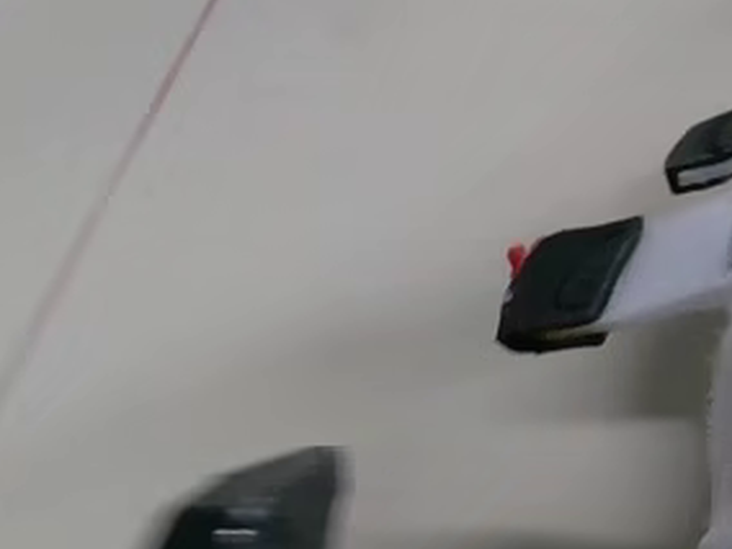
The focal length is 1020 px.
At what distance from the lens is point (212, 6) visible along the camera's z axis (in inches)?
15.18

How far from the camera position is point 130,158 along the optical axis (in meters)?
0.335

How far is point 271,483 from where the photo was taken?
0.301 feet

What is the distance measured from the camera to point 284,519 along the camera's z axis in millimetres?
86

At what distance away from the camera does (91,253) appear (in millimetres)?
307

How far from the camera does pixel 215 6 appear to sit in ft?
1.255
